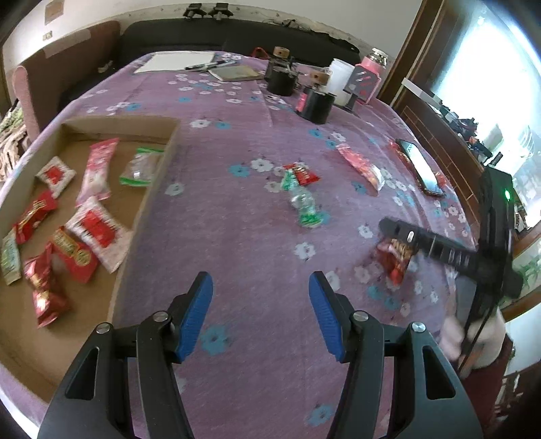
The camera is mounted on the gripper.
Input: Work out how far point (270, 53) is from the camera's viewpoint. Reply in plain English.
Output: Around 106.0cm.
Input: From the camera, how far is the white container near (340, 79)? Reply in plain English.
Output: Roughly 36.3cm.
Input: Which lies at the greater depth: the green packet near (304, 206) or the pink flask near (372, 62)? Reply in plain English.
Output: The pink flask is further away.
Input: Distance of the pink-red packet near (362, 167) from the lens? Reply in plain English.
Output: Depth: 27.1cm.
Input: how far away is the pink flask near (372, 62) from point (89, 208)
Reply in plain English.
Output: About 66.4cm apart.
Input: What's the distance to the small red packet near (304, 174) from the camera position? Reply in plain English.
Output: I'd say 23.3cm.
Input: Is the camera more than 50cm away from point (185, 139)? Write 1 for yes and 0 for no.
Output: 0
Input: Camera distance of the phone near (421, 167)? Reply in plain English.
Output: Roughly 34.3cm.
